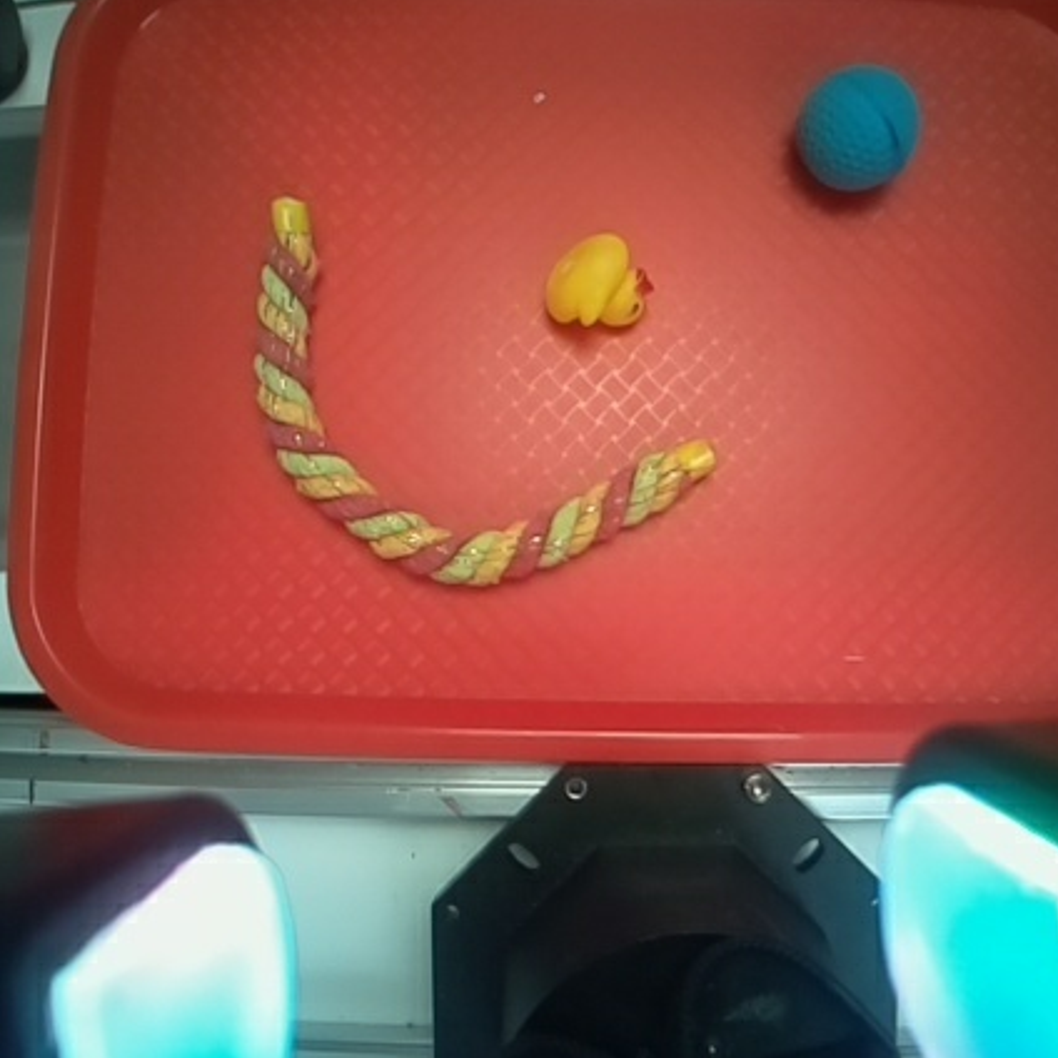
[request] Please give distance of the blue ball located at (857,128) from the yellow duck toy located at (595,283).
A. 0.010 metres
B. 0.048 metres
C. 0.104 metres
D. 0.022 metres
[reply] C. 0.104 metres
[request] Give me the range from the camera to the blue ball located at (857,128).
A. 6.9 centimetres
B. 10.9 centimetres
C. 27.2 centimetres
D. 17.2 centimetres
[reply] C. 27.2 centimetres
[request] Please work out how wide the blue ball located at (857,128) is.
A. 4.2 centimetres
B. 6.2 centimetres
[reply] A. 4.2 centimetres
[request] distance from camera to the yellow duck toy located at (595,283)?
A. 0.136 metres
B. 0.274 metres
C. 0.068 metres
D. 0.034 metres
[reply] B. 0.274 metres
